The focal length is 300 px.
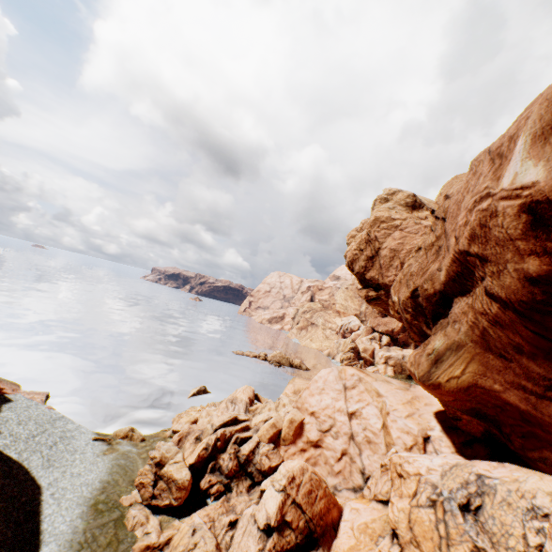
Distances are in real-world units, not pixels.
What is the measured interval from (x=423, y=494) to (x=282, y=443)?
1051 centimetres

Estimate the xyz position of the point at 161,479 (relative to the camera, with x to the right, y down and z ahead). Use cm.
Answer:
(-701, 1240, 1797)

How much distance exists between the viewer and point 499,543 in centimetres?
1010

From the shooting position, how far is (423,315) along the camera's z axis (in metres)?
17.1

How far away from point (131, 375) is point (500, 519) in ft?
128

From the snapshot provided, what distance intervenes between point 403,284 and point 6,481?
82.5ft

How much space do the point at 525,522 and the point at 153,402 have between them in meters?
31.9

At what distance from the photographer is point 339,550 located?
14404 mm

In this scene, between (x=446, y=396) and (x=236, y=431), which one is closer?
(x=446, y=396)

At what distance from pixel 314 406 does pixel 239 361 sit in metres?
40.0

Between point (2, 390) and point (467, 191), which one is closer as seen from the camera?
point (467, 191)

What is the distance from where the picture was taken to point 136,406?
101ft

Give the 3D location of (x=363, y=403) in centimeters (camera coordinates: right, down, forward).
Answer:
(577, 840, 1980)

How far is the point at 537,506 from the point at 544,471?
1811 millimetres

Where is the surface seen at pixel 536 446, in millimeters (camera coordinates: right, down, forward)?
(9469, 6216, 11061)

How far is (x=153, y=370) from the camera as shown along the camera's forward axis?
139 ft

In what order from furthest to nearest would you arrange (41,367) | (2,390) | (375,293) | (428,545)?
(375,293) → (41,367) → (2,390) → (428,545)

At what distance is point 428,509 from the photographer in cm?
1217

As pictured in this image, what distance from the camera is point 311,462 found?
20.0 metres

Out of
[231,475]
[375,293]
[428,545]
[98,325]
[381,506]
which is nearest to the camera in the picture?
[428,545]

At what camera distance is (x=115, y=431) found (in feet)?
81.1

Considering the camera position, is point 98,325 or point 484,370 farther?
point 98,325

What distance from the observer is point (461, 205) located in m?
12.9
